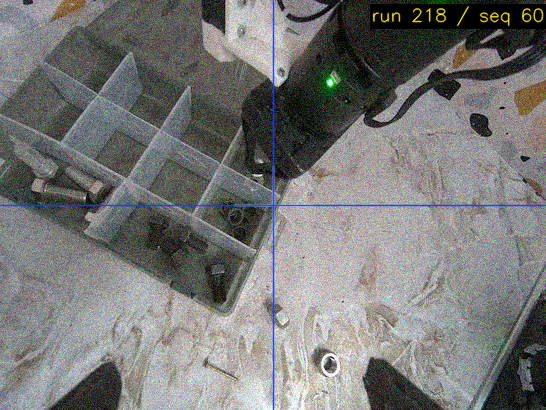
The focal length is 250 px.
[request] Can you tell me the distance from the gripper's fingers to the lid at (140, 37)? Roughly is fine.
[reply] 0.43 metres
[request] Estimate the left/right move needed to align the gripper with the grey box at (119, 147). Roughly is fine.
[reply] left: 0.15 metres
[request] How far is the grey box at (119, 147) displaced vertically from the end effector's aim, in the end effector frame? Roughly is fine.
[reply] up: 0.04 metres
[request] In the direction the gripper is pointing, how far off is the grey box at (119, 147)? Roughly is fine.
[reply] 0.27 metres
